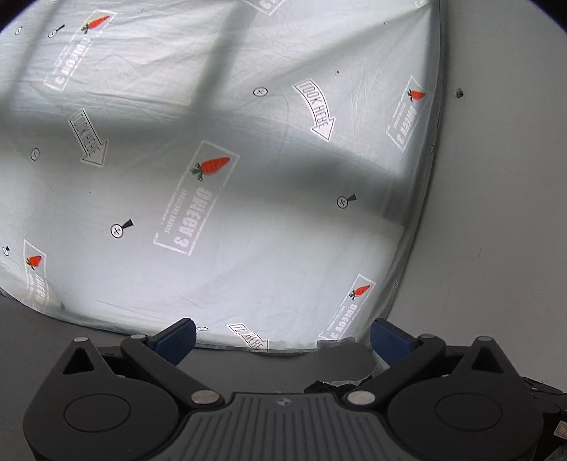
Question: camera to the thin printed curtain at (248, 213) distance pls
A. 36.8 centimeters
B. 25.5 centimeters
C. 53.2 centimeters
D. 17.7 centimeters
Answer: C.

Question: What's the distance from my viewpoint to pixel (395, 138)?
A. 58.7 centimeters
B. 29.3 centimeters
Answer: A.

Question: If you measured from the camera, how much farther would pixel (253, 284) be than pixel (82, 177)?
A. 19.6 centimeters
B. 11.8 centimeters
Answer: A.

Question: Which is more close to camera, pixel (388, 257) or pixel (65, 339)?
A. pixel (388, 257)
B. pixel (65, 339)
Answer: B.

